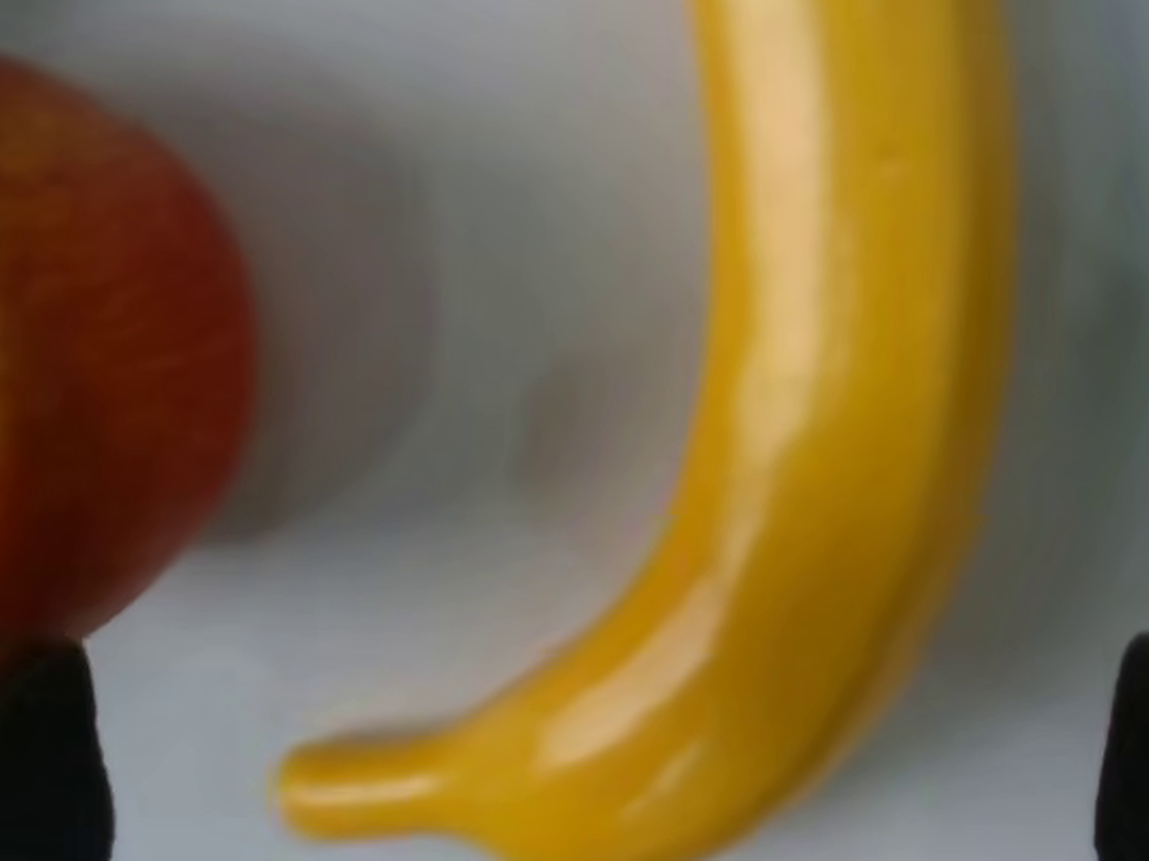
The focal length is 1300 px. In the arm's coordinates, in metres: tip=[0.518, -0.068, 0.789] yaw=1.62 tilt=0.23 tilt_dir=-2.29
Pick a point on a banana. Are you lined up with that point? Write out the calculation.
Banana: at (782, 602)
Spot straight below the gripper: (657, 453)
Error right in the picture ~ 0.018 m
Error up in the picture ~ -0.006 m
Picture right, in the arm's axes = (cos(yaw), sin(yaw)) = (cos(1.62), sin(1.62)) = (-0.049, 0.999)
Picture up, in the arm's axes = (-sin(yaw), cos(yaw)) = (-0.999, -0.049)
Move = error right * picture right + error up * picture up = 0.018 * (-0.049, 0.999) + (-0.006) * (-0.999, -0.049) = (0.005, 0.018) m
New position = tip + move = (0.518, -0.068) + (0.005, 0.018) = (0.523, -0.050) m
Length of the move = sqrt(0.005**2 + 0.018**2) = 0.019 m
Lined up (within 0.02 m)? 0.019 < 0.02, so yes
